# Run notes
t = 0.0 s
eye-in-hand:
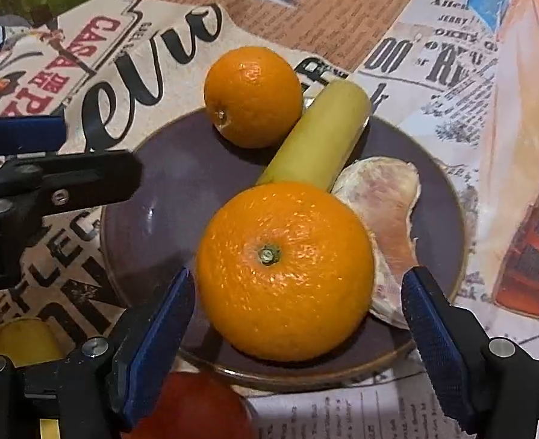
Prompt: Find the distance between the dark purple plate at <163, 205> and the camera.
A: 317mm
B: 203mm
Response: B: 203mm

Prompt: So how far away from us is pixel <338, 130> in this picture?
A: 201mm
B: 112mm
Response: A: 201mm

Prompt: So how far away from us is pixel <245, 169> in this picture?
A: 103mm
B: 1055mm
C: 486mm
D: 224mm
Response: D: 224mm

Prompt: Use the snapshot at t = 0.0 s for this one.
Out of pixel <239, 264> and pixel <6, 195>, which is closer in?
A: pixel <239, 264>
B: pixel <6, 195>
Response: B: pixel <6, 195>

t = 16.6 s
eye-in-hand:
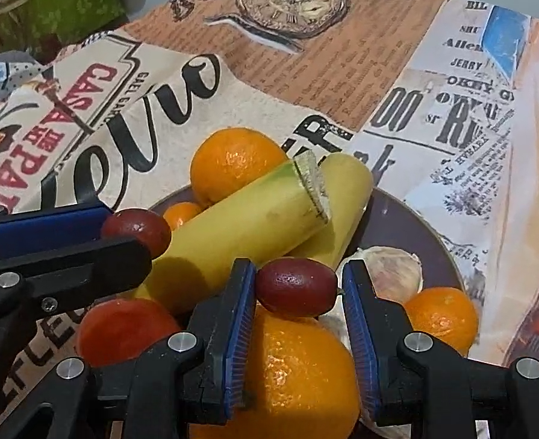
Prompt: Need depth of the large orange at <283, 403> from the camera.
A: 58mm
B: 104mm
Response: B: 104mm

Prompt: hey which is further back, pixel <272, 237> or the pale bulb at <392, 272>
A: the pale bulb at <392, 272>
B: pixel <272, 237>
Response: A: the pale bulb at <392, 272>

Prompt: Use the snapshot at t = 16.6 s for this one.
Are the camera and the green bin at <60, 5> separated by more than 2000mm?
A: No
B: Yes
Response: A: No

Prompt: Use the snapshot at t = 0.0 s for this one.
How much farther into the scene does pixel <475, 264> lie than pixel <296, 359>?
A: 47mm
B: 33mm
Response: A: 47mm

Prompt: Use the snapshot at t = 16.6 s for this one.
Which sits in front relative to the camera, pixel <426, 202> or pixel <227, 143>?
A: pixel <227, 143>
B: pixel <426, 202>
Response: A: pixel <227, 143>

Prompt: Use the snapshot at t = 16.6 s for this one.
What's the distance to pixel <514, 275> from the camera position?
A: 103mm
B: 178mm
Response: B: 178mm

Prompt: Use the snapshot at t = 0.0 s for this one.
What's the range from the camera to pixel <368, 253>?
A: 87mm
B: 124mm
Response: B: 124mm

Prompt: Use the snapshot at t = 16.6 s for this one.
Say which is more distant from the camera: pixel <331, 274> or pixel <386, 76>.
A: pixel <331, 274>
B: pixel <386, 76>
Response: B: pixel <386, 76>

